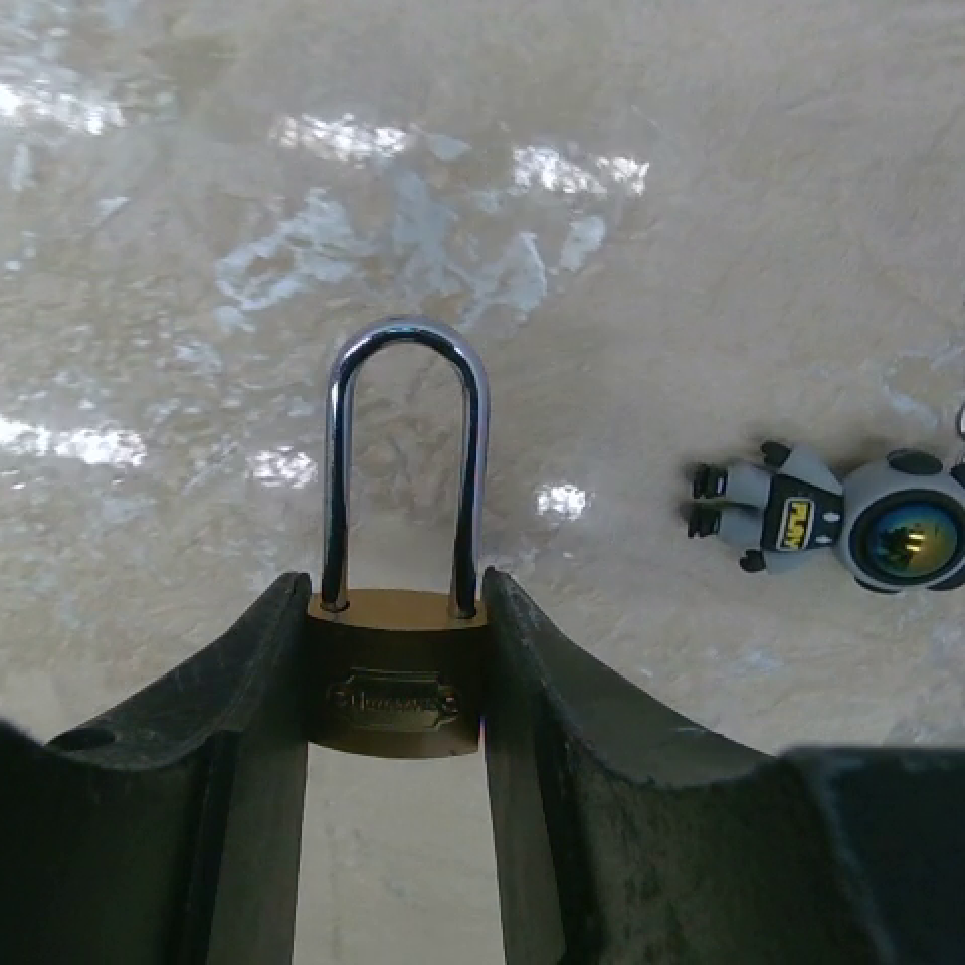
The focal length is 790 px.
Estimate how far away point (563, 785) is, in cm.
7.1
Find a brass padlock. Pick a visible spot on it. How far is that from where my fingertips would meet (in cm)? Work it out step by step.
Where the fingertips would meet: pixel (398, 590), depth ≈ 14.9 cm
Brass padlock: pixel (393, 678), depth ≈ 12.5 cm
Ahead = object depth - fingertip depth = 12.5 - 14.9 = -2.4 cm
Right of the fingertips ≈ -0.1 cm
Down from the fingertips ≈ 1.1 cm
Straight-line distance = √(ahead² + right² + down²) = √((-2.4)² + (-0.1)² + 1.1²) = 2.6 cm
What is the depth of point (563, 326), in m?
0.17
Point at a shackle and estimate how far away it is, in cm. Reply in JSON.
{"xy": [415, 330], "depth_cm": 13.2}
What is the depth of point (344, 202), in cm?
15.8
